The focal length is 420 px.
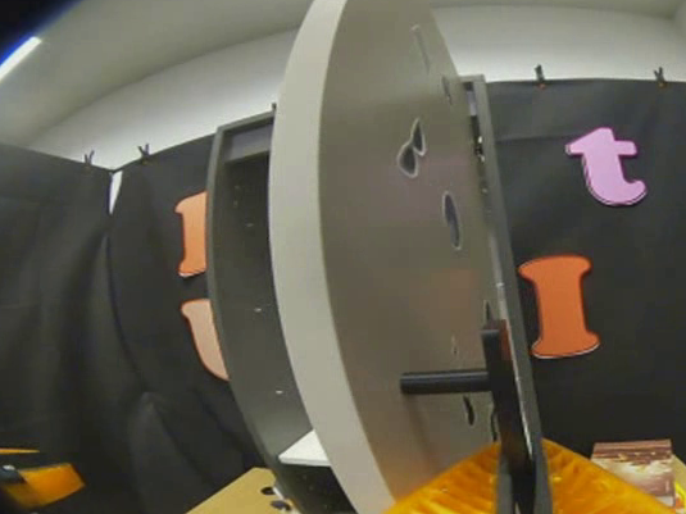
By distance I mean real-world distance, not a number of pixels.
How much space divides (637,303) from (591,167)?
450 millimetres

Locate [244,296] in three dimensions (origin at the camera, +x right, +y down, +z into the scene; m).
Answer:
(-0.165, 0.067, 0.653)

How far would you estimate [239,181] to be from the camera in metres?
0.675

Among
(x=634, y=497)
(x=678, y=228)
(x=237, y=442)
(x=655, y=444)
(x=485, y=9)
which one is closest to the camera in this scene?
(x=634, y=497)

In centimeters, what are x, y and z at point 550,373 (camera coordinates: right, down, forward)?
(52.1, 34.8, 91.0)

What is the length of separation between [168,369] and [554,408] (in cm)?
127.0

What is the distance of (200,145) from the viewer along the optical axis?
4.732 ft

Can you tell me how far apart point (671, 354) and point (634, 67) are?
5.893 feet

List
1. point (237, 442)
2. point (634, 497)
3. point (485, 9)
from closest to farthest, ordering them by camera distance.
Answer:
1. point (634, 497)
2. point (237, 442)
3. point (485, 9)

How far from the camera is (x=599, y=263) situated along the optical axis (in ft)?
2.930

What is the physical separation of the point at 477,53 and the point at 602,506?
2272 millimetres

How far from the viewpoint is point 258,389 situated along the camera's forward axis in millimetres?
626

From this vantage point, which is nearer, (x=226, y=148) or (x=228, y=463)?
(x=226, y=148)

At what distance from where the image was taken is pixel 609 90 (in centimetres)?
96.9

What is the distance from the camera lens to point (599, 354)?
0.861m

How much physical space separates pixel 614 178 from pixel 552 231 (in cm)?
25.5

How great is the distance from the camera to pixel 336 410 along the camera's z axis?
9.7 cm

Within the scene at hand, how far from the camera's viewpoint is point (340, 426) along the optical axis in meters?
0.097

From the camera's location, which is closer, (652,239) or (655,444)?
(655,444)

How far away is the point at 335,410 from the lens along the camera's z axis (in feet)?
0.320

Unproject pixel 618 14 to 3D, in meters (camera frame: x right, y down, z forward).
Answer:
(1.394, -1.743, 1.630)

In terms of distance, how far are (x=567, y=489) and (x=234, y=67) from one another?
268.8cm

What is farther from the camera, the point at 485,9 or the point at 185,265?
the point at 485,9
